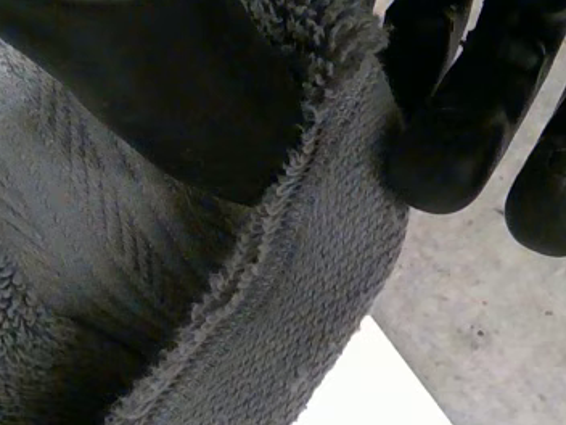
Where along the depth axis is the point at column 502, row 266, counting from the camera? Round it.
Answer:
58 cm.
camera to the point at column 488, row 367 distance pls
Round it.
Answer:
58 cm.
Now find how far the point at column 502, row 266 is from the point at column 476, row 313. Round it.
Answer:
5 cm.
Tell me the distance from the viewpoint to the point at column 362, row 340. Round it.
Answer:
58 cm.
Estimate the camera's range to the point at column 457, row 232. Round it.
Answer:
61 cm.
What is the distance between the camera and the point at column 476, row 313? Round it.
Answer:
59 cm.
